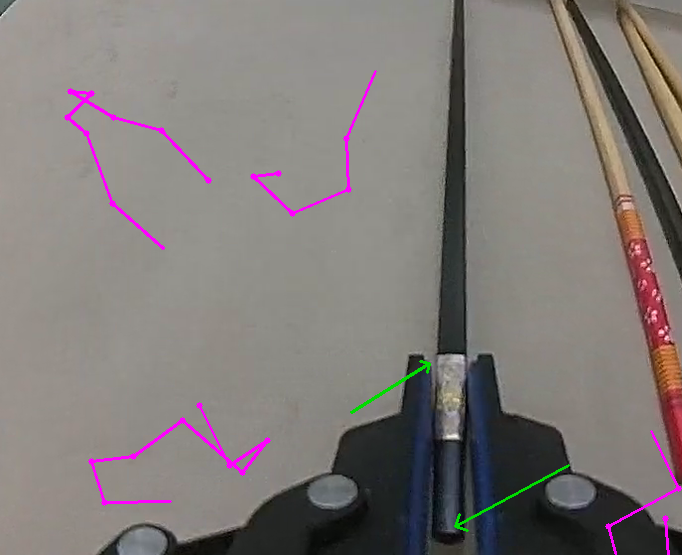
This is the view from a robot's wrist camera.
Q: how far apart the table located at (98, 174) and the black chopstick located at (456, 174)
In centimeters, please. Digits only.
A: 11.5
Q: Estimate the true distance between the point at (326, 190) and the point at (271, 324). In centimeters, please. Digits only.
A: 4.8
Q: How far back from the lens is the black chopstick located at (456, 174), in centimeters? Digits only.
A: 17.4
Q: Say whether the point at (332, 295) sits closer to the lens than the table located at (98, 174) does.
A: yes
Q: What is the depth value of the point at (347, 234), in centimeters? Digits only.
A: 16.8
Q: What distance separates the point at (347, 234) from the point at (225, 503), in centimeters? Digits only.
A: 8.0
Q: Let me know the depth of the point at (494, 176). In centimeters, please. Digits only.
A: 17.9
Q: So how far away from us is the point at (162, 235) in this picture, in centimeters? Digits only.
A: 17.0
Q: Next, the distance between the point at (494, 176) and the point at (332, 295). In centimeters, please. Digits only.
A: 6.5
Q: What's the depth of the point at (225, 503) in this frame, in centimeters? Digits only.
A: 12.3
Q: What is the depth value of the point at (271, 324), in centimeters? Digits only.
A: 15.1
